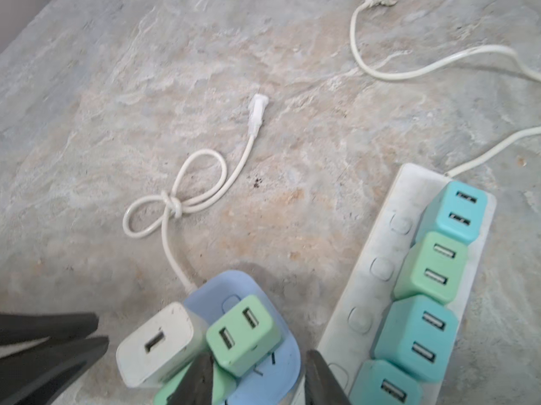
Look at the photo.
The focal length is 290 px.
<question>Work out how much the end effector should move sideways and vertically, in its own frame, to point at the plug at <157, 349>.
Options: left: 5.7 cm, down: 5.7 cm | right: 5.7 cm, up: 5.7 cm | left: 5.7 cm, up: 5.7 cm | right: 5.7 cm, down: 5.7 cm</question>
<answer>left: 5.7 cm, down: 5.7 cm</answer>
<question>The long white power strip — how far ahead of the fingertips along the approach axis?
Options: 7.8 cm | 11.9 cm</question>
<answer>7.8 cm</answer>
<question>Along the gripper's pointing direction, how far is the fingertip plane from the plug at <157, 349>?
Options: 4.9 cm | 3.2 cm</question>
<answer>4.9 cm</answer>
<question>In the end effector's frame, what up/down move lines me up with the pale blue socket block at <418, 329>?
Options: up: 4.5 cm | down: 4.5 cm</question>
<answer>down: 4.5 cm</answer>
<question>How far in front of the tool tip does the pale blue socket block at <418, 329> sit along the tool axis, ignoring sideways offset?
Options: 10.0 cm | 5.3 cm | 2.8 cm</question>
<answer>5.3 cm</answer>
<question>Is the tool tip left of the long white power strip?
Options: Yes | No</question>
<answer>Yes</answer>
